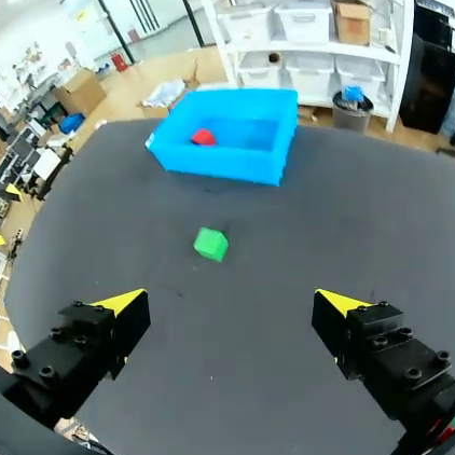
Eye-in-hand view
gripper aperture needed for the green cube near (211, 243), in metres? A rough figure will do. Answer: Something like 0.04 m.
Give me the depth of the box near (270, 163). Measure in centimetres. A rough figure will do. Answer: About 29 cm from the camera.
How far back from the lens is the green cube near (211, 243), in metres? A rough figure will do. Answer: About 0.28 m.
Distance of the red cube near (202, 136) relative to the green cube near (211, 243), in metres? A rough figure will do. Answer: I get 0.21 m.
